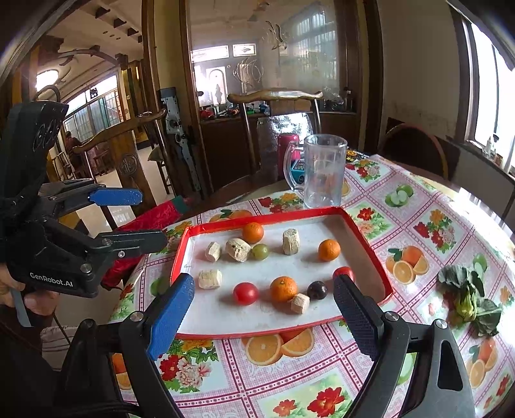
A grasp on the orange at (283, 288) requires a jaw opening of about 0.035 metres.
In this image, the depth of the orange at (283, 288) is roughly 0.239 metres.
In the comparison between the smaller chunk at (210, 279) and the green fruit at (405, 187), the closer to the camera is the smaller chunk.
